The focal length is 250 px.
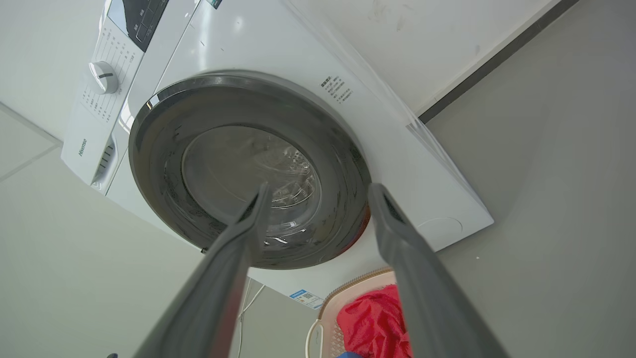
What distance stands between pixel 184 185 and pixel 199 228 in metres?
0.120

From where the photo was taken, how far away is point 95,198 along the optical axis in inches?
42.22

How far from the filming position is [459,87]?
0.924m

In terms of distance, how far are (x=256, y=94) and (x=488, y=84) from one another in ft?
2.961

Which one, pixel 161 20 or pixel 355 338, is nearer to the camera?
pixel 161 20

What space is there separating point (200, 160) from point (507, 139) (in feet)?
2.624

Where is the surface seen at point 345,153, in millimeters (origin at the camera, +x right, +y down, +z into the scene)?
(47, -37, 400)

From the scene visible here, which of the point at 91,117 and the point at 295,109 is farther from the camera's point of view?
the point at 91,117

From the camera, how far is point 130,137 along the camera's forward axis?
1.407 ft

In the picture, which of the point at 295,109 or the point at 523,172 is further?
the point at 523,172

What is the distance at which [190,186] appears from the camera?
54.3 cm

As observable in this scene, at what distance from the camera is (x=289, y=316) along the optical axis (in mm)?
975

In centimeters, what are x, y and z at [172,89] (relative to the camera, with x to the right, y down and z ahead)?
(-21.5, -12.9, 36.2)

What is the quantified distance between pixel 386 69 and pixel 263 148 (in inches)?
25.50

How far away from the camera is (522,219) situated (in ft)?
1.729

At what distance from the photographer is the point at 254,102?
0.367m

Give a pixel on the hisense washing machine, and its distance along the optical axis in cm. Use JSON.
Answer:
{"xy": [398, 149], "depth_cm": 44.6}

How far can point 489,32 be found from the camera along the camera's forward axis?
818 millimetres
